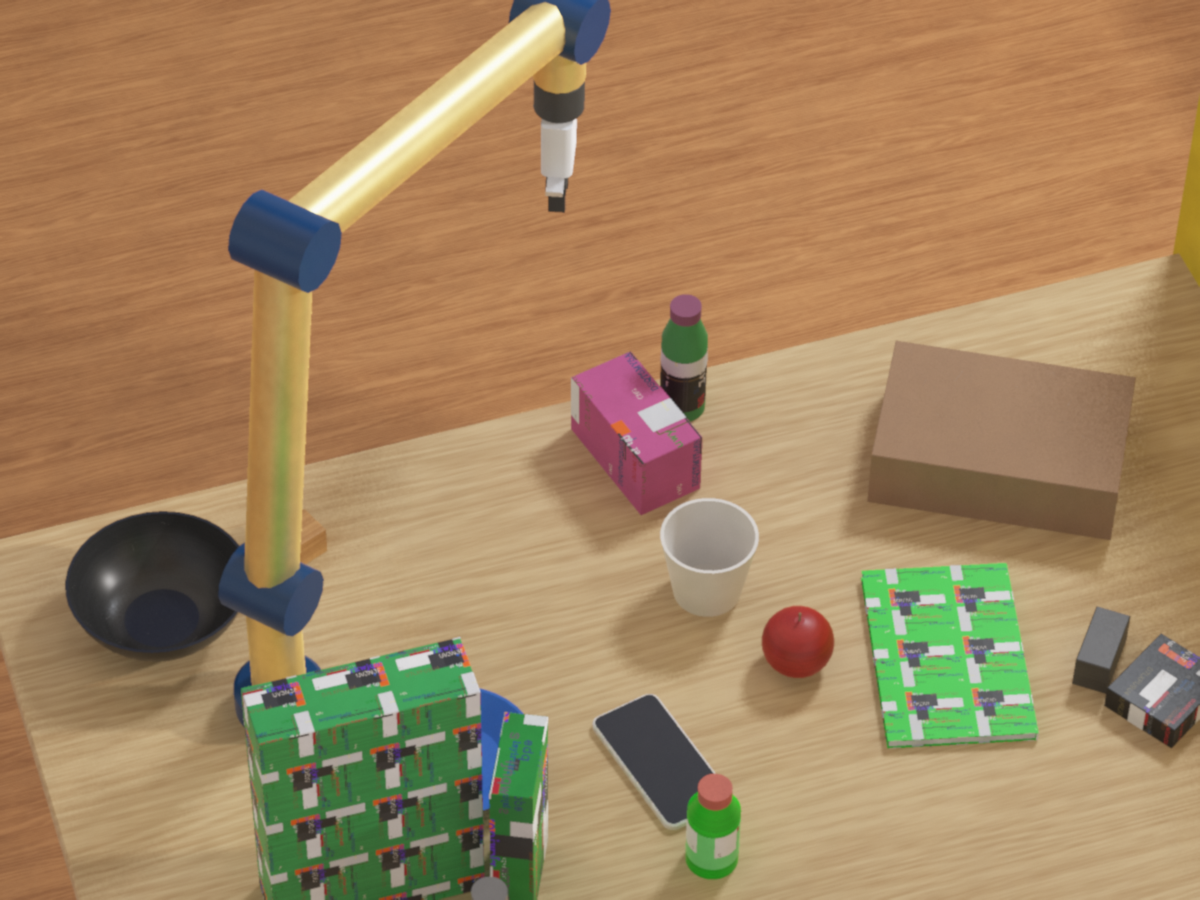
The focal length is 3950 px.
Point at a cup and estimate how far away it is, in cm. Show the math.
Position in the image: (708, 554)
Opposite edges: (684, 609), (721, 500)
Apparent span = √((721 - 684)² + (609 - 500)²) = 115 px
Physical span ≈ 10.7 cm
Distance = focal length · physical span / apparent span = 3950 · 10.7 / 115 = 367.5 cm
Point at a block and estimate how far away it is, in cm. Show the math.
Position in the image: (1101, 649)
Opposite edges: (1087, 687), (1115, 612)
Apparent span = √((1115 - 1087)² + (687 - 612)²) = 80 px
Physical span ≈ 7.5 cm
Distance = focal length · physical span / apparent span = 3950 · 7.5 / 80 = 370.3 cm
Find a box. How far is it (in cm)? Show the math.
Position in the image: (636, 433)
Opposite edges: (586, 371), (686, 494)
Apparent span = √((686 - 586)² + (494 - 371)²) = 159 px
Physical span ≈ 15.1 cm
Distance = focal length · physical span / apparent span = 3950 · 15.1 / 159 = 375.1 cm
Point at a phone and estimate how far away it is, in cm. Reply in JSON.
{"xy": [654, 756], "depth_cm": 355.9}
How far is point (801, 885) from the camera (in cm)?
347.7
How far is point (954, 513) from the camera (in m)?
3.760
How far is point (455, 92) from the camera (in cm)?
337.7
